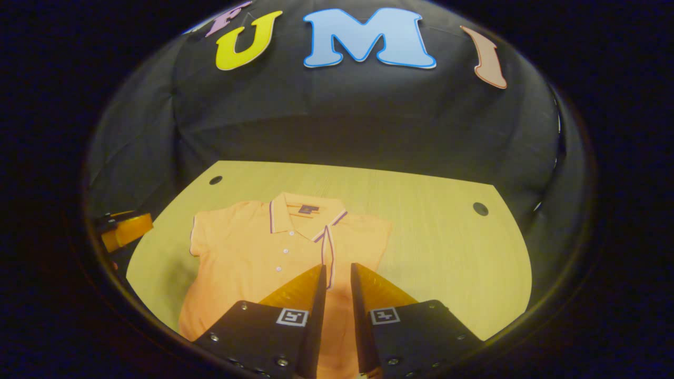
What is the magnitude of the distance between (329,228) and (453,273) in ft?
0.865

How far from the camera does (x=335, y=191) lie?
43.9cm

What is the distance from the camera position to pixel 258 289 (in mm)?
214

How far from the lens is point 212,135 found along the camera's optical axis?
546 millimetres

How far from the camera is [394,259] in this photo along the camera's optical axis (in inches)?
10.40

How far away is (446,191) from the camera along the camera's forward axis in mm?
416

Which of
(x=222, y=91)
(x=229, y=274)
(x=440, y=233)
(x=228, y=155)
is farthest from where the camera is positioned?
(x=228, y=155)

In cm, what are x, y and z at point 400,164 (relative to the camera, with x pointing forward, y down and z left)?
(49.3, -10.4, -20.0)

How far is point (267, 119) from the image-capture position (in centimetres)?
48.6

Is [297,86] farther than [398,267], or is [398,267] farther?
[297,86]

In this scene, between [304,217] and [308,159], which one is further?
[308,159]

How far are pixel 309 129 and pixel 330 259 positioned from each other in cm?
42.1

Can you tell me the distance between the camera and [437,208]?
1.200ft

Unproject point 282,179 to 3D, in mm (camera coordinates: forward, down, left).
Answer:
(489, -48, 164)

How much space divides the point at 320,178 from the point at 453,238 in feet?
1.291

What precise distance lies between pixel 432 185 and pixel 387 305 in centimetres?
46.2

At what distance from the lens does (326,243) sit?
29.7 centimetres
